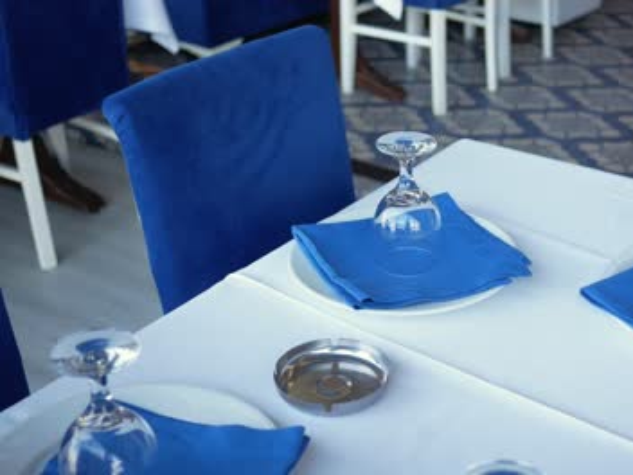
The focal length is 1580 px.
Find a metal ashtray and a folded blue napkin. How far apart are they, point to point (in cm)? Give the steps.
Metal ashtray: pixel (331, 376), depth ≈ 153.1 cm
Folded blue napkin: pixel (436, 285), depth ≈ 165.1 cm
Offset across the image ≈ 13.3 cm
Depth offset = 165.1 − 153.1 = 12.0 cm
Distance = √(offset across the image² + depth offset²) = √(13.3² + 12.0²) = 17.9 cm
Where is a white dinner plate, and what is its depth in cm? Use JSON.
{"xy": [331, 297], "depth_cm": 164.3}
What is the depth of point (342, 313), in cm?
163.0
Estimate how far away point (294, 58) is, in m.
2.04
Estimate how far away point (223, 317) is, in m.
1.62
